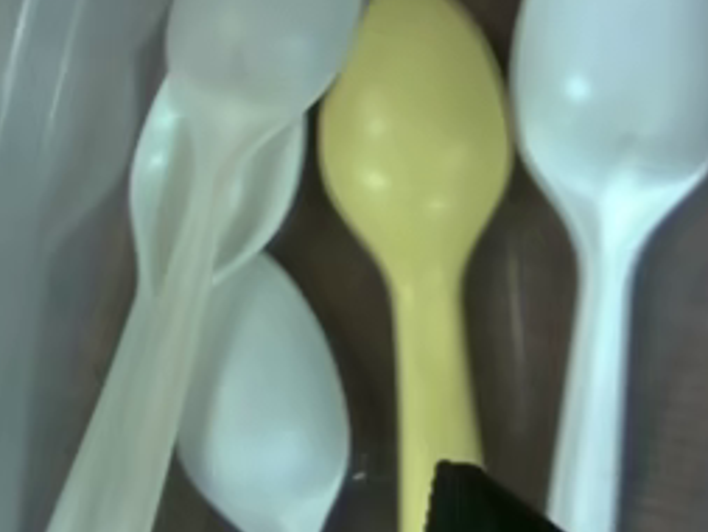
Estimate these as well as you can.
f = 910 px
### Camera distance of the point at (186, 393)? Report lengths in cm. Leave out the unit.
19.2

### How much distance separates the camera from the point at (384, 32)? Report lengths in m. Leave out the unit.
0.177

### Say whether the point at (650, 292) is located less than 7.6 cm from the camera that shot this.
nope

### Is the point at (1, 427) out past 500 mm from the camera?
nope

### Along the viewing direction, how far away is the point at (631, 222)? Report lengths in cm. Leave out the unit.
17.8

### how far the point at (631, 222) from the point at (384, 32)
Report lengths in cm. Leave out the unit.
5.6

